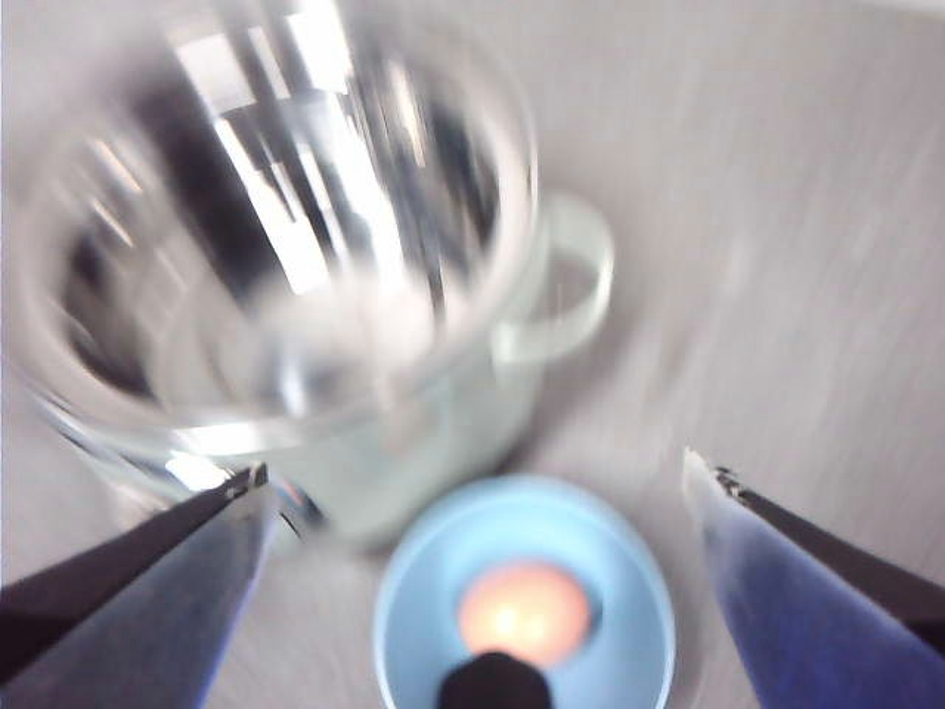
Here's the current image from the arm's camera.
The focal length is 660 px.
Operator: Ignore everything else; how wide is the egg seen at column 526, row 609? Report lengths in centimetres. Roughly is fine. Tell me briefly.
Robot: The egg seen at column 526, row 609 has a width of 6 centimetres.
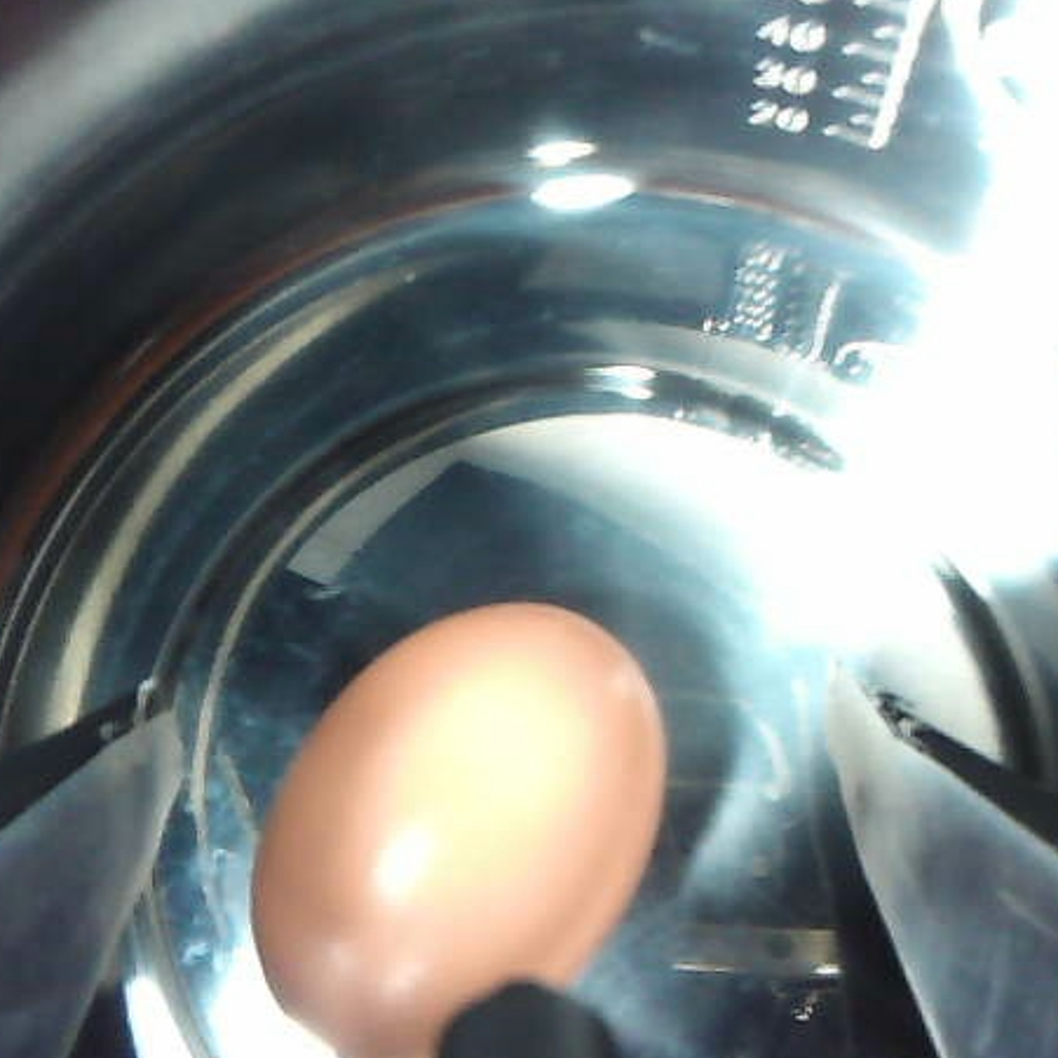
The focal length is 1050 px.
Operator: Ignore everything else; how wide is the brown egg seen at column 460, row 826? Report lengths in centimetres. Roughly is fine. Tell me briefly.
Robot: The brown egg seen at column 460, row 826 has a width of 5 centimetres.
